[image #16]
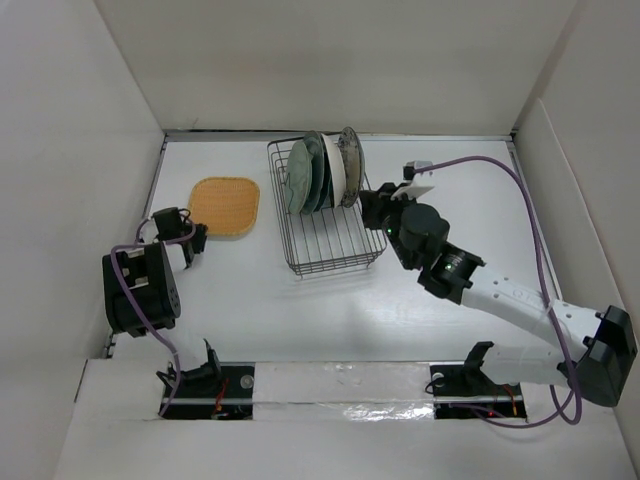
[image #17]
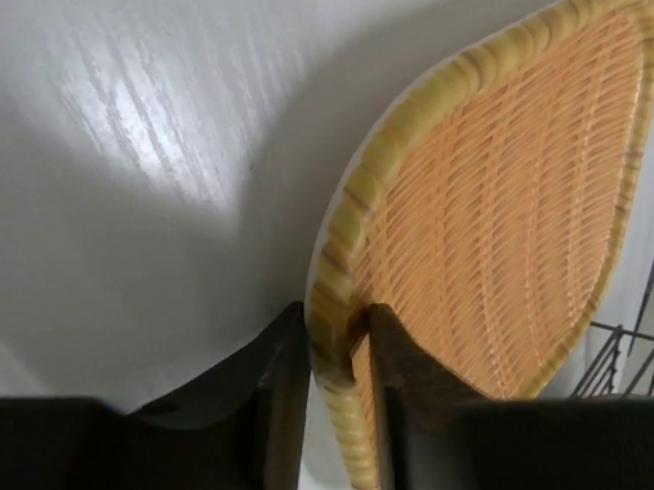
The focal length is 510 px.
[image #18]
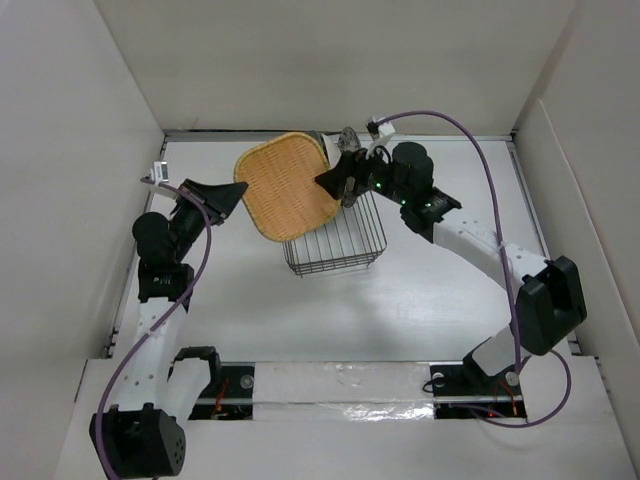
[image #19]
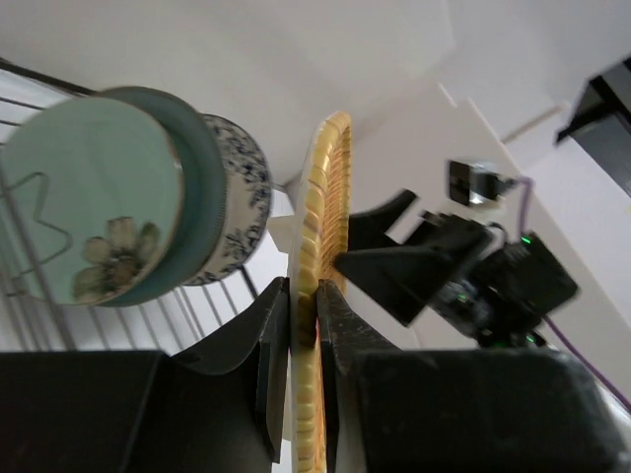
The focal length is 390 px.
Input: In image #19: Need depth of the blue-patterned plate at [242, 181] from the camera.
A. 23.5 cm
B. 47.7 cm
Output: B.
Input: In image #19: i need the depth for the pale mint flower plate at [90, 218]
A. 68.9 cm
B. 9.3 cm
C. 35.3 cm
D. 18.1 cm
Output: C.
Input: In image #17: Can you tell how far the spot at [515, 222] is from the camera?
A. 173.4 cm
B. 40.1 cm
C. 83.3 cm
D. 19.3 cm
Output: D.
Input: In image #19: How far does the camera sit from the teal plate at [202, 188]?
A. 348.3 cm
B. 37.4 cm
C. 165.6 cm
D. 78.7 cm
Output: B.
